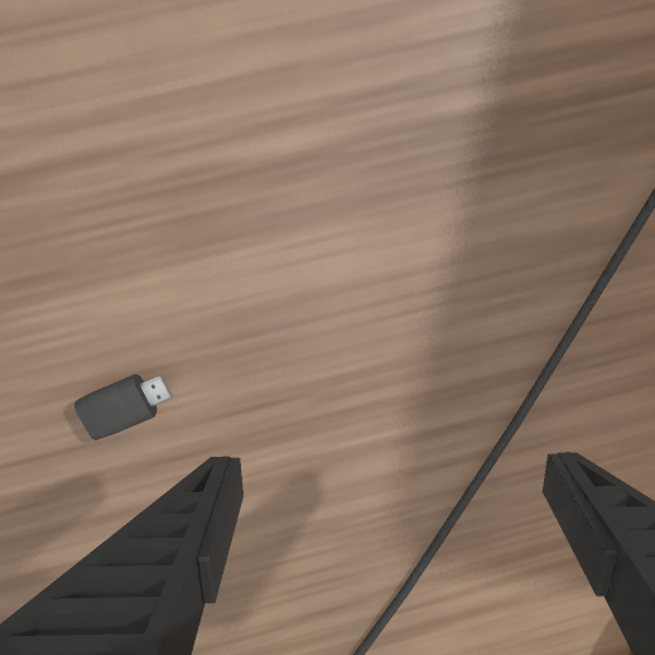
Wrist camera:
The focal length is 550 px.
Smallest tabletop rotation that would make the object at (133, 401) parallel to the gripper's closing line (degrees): 22
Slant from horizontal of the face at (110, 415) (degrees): 0
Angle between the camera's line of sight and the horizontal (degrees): 77
